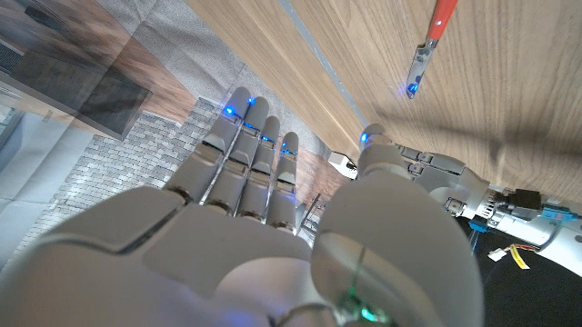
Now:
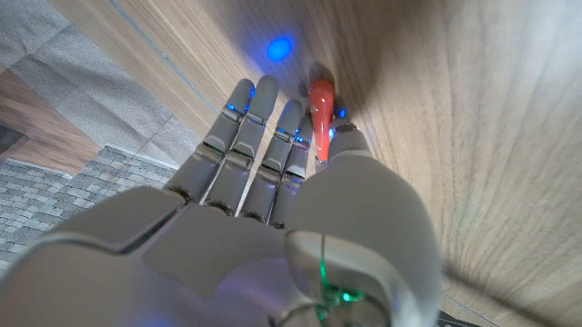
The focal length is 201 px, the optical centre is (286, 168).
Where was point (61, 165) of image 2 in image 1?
[173, 115]
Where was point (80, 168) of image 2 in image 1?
[185, 117]
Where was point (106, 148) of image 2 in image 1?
[200, 99]
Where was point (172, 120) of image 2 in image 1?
[243, 71]
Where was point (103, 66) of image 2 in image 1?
[190, 25]
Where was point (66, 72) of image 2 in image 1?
[167, 33]
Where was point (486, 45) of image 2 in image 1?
out of view
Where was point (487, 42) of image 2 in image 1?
out of view
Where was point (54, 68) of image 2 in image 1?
[159, 31]
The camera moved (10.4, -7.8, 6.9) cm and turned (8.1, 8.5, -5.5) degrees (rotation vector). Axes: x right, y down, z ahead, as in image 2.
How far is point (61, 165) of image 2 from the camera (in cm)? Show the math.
Same point in image 1: (173, 115)
Lens distortion: small
Without the rotation = (173, 115) rotated by (-8.1, -8.5, 5.5) degrees = (139, 128)
Disparity in x = 139 − 61 = 78 px
Pixels from centre = 139 − 286 = -147 px
Depth = (focal length × move right − pixels from centre × move ahead) ÷ disparity = (201 × 10.4 − (-147) × 6.9) ÷ 78 = (2090.4 − (-1014.3)) ÷ 78 = 3104.7 ÷ 78 = 39.8 cm
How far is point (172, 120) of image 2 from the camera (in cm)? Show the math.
Same point in image 1: (243, 71)
Lens distortion: small, but non-square pixels can throw off triangulation
Estimated depth ≈ 51.9 cm
